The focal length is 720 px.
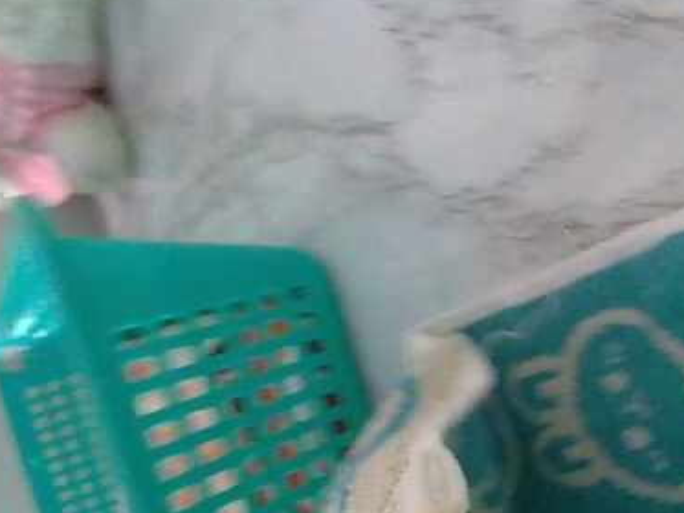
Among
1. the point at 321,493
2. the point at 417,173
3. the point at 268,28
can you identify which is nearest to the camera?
the point at 417,173

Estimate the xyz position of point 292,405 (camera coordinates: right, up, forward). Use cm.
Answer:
(-1.8, -5.4, 26.1)

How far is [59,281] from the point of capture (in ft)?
0.708

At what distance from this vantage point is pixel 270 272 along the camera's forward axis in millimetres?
273

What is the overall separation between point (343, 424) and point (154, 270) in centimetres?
9.2

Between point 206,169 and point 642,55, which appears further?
point 206,169

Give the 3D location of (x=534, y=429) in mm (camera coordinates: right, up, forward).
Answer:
(49, -44, 176)

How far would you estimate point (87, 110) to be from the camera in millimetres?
472

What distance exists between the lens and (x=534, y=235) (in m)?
0.193

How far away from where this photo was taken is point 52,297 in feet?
0.708

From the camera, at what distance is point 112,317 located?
0.224 metres

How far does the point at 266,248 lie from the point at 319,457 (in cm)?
8.2

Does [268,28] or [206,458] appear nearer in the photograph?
[206,458]

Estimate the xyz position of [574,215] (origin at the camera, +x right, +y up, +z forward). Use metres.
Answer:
(0.059, 0.010, 0.179)

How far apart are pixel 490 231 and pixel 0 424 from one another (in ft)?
1.620

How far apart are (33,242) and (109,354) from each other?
3.8cm

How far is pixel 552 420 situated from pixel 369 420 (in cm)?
11.8

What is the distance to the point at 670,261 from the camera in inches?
5.56

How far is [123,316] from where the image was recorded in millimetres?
227

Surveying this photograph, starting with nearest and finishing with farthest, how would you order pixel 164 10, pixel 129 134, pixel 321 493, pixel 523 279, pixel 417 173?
pixel 523 279 → pixel 417 173 → pixel 321 493 → pixel 164 10 → pixel 129 134

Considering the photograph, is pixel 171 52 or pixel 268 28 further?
pixel 171 52

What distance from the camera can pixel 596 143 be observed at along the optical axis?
16.9 centimetres

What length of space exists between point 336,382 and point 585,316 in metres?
0.133
